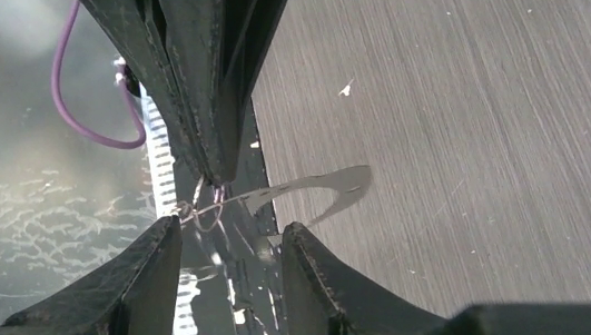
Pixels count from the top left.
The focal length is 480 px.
(1) What distance separates the surface at (264, 94) from the camera (mm)? A rough figure will do.
Solution: 524 millimeters, roughly.
(2) Range to the surface at (515, 185) (mm)? A rough figure will do.
Solution: Somewhere near 462 millimeters.
(3) Give me the range from the camera to the surface at (334, 81). In mm, please. A rough figure will do.
Solution: It's 513 millimeters away.
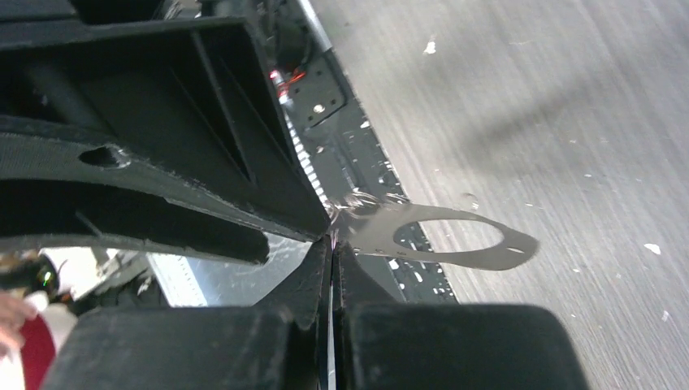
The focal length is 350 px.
(4) What distance separates the surface at (422, 284) from the camera (mm)? A rough figure will do.
Solution: 432 millimeters, roughly.
(5) Range to the surface at (395, 44) (mm)? A rough figure will do.
Solution: Somewhere near 383 millimeters.
(6) Give me the range from the camera to the surface at (106, 120). In mm, please. A rough figure will do.
Solution: It's 79 millimeters away.
